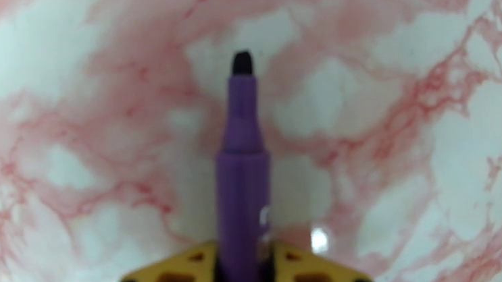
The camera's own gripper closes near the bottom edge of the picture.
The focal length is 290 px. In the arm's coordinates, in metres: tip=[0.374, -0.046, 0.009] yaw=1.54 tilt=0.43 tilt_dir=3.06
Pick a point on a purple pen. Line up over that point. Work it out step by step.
Purple pen: at (242, 161)
Going straight down, the gripper lands at: (254, 258)
Gap right in the picture ≈ -0.004 m
Gap up in the picture ≈ 0.039 m
Picture right, in the arm's axes = (cos(yaw), sin(yaw)) = (cos(1.54), sin(1.54)) = (0.031, 1.000)
Picture up, in the arm's axes = (-sin(yaw), cos(yaw)) = (-1.000, 0.031)
Move = gap right · picture right + gap up · picture up = -0.004 · (0.031, 1.000) + 0.039 · (-1.000, 0.031) = (-0.039, -0.003) m
Target = tip + move = (0.374, -0.046) + (-0.039, -0.003) = (0.335, -0.049) m
Distance to move = √((-0.039)² + (-0.003)²) = 0.039 m
Lined up before the move (within 0.02 m)? 0.039 ≥ 0.02, so no
